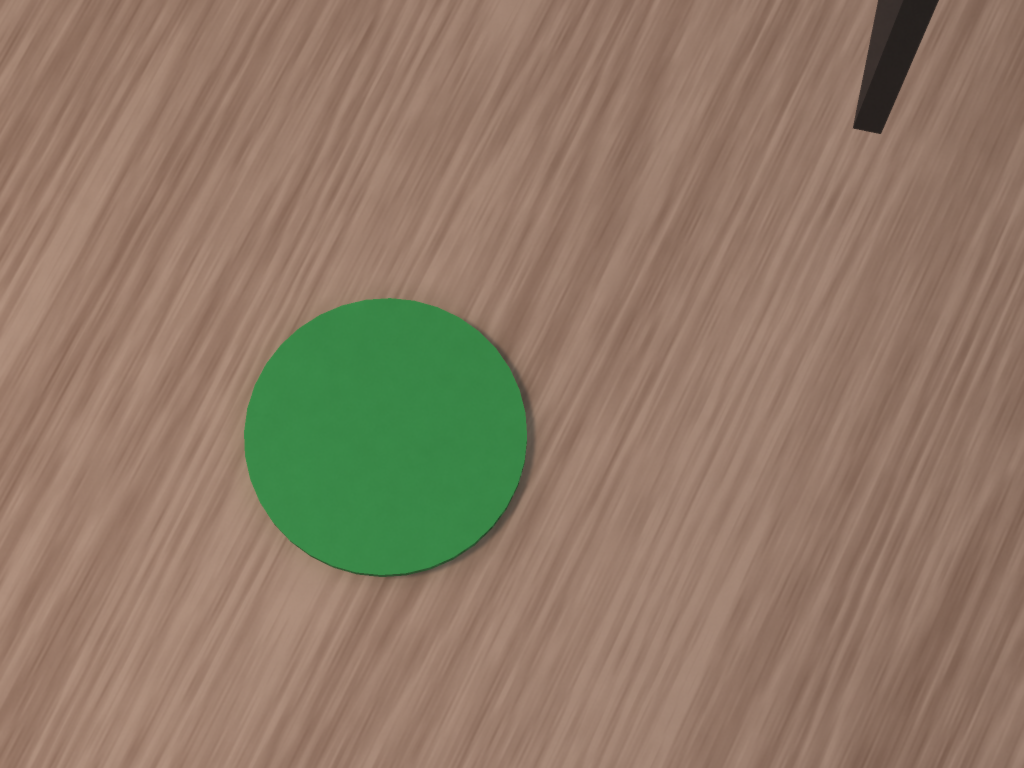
[request] What distance separates the surface at column 123, row 144 from the coaster at column 385, row 437, in centimeters?
[reply] 13.0 centimeters
[request] What's the range from the camera to the coaster at column 385, row 437, in centimeters?
[reply] 72.0 centimeters
[request] How far away from the viewer does the surface at column 357, row 107 sit, in centimeters?
[reply] 75.0 centimeters
[request] Tell me how far it is between the surface at column 773, row 161 and the surface at column 962, row 18. In centimeters, please.
[reply] 7.9 centimeters
[request] Please report the distance between the lens and the surface at column 283, row 725. In centimeters, please.
[reply] 70.4 centimeters
